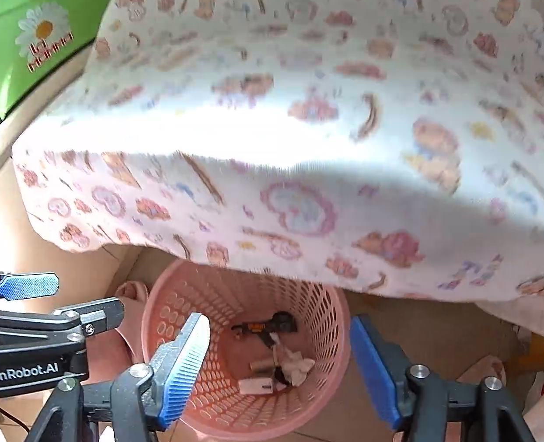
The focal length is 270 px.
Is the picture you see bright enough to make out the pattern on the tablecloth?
Yes, the light is good enough for the printed pattern on the cloth to show clearly.

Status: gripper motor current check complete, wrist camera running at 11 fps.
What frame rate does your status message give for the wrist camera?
11 fps

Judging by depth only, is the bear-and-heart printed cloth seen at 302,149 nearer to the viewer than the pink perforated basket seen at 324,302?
Yes

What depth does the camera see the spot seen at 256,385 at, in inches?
13.9

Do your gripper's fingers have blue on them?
Yes, both fingers have blue pads.

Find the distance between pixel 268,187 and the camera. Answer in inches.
4.4

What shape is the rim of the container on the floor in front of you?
Its rim is round.

